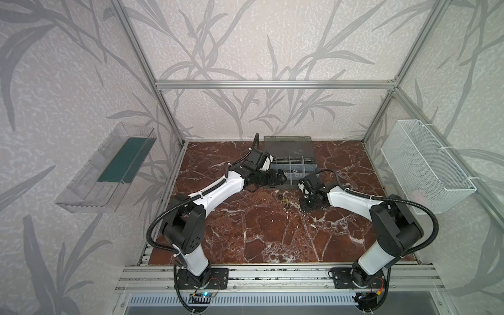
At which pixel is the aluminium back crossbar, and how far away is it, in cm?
(377, 84), 96.9 cm
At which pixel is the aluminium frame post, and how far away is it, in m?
(377, 117), 1.114 m
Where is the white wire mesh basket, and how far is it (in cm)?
(437, 188), 61.4 cm
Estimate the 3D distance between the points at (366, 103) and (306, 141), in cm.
39.6
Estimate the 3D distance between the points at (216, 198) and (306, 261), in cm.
51.5
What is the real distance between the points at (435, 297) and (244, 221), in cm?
78.4
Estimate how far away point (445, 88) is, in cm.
73.7
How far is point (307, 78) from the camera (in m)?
0.973
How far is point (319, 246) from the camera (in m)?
0.834
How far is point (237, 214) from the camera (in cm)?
92.9
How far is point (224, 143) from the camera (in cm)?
123.8
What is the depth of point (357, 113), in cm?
113.4
